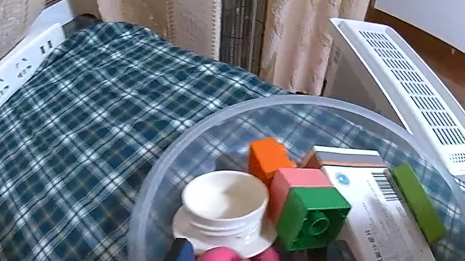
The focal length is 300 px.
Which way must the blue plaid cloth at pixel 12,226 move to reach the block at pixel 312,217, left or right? Right.
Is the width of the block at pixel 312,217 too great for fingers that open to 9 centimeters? No.
